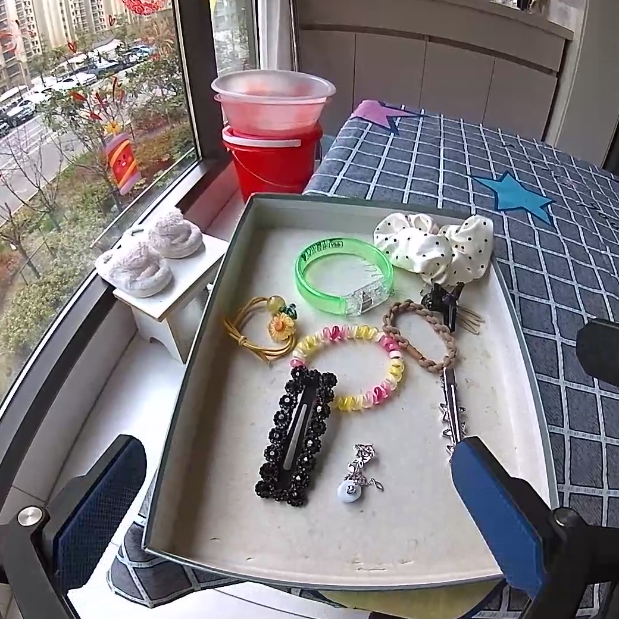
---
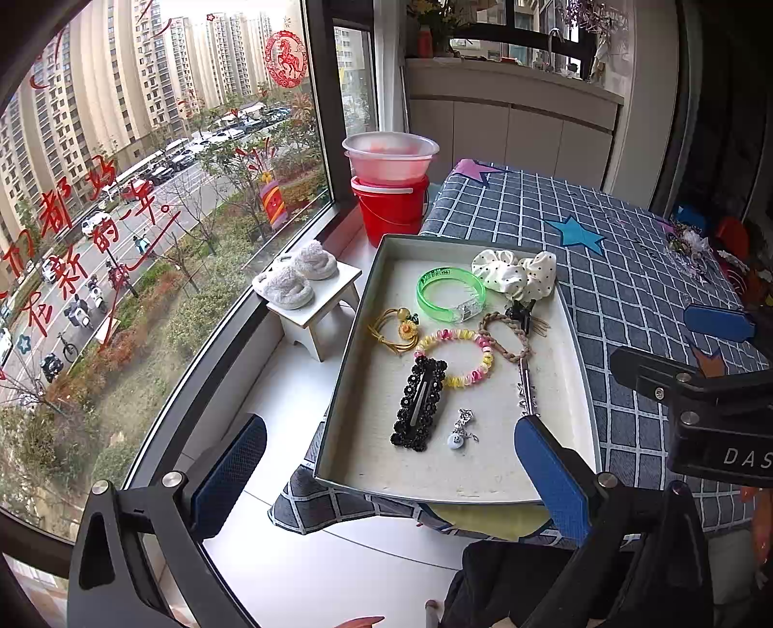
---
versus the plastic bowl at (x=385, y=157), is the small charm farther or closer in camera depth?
Closer.
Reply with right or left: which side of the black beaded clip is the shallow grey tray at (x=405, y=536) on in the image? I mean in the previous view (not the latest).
Right.
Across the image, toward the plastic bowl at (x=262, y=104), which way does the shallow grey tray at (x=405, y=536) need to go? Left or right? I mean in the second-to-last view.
Left.
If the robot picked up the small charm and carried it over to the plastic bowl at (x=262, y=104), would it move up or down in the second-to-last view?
Up.
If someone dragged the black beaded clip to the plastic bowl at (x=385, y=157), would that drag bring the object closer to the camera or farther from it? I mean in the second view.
Farther.
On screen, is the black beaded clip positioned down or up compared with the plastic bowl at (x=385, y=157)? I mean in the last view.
Down.
